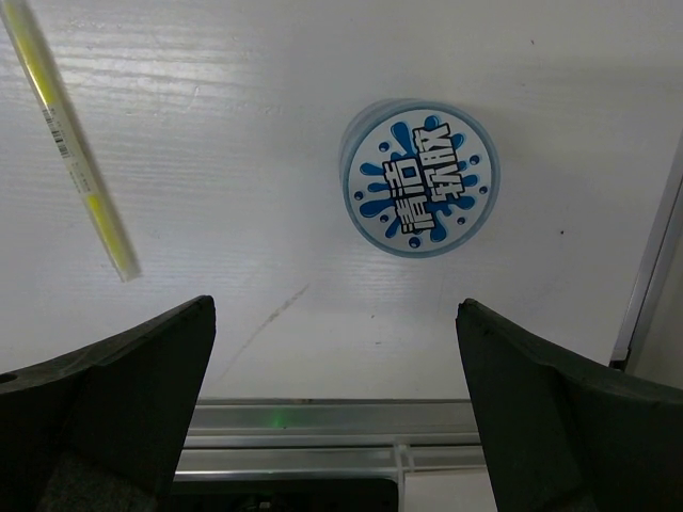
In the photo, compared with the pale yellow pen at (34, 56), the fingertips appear lower.
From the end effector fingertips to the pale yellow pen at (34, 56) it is 19.6 centimeters.
